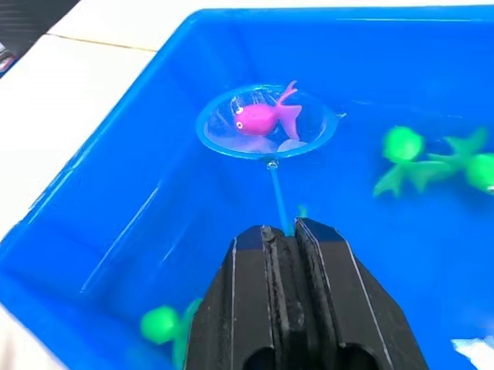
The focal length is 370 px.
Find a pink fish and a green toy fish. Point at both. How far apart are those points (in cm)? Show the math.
Pink fish: pixel (256, 118), depth: about 19.0 cm
Green toy fish: pixel (161, 325), depth: about 17.4 cm
Offset in the image plane: about 11.3 cm
Depth offset = 19.0 - 17.4 = 1.6 cm
Total distance = sqrt(offset in the image plane^2 + depth offset^2) = sqrt(11.3^2 + 1.6^2) = 11.4 cm
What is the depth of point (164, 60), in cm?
20.4
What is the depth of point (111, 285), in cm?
20.8
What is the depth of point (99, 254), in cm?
20.6
